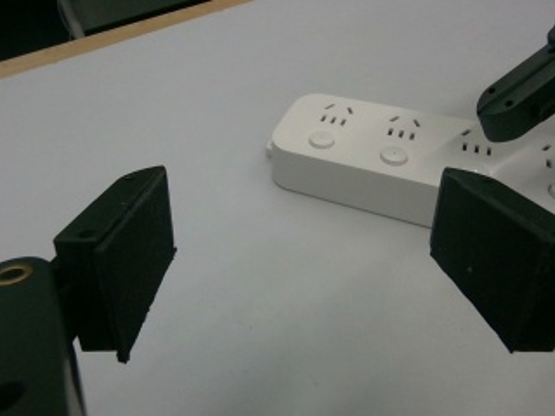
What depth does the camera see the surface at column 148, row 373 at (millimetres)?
170mm
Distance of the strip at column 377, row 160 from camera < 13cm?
no
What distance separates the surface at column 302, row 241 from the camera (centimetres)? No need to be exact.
22cm
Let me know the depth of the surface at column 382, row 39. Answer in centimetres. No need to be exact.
41cm
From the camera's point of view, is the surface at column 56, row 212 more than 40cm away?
no
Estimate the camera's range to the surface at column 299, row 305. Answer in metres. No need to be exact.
0.19m
